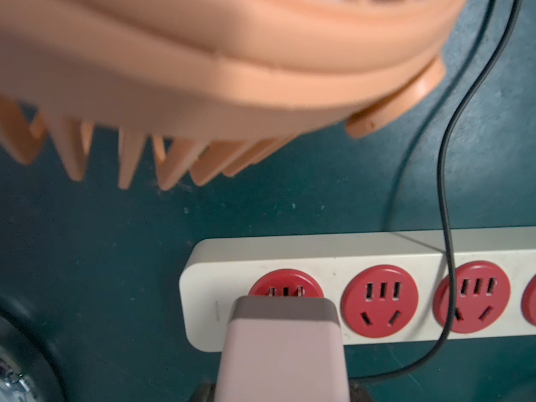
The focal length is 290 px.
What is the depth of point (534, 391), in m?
0.20
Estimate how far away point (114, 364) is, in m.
0.17
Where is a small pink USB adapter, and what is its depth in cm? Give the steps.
Location: (283, 390)
Opposite edges: (217, 378), (347, 382)
Size in pixels = sqrt((347 - 217)**2 + (382 - 378)**2) = 130 px
Real size ~ 3.8 cm
Distance = focal length * real size / size in pixels = 290 * 3.8 / 130 = 8.5 cm
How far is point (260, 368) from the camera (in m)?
0.09
